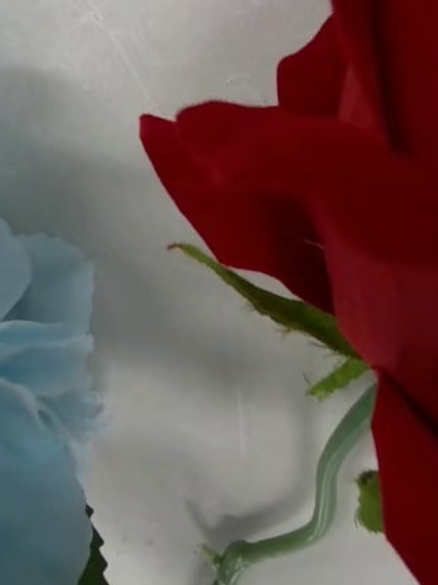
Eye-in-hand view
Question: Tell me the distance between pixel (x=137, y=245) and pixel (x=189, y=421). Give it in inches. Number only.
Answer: 1.7

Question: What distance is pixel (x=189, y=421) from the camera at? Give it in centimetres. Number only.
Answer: 12.5

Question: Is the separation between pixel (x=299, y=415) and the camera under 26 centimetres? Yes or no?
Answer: Yes

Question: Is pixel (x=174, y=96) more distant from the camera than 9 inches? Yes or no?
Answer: No

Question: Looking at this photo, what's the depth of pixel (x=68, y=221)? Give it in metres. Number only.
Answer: 0.112

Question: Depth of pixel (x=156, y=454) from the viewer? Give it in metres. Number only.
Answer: 0.131

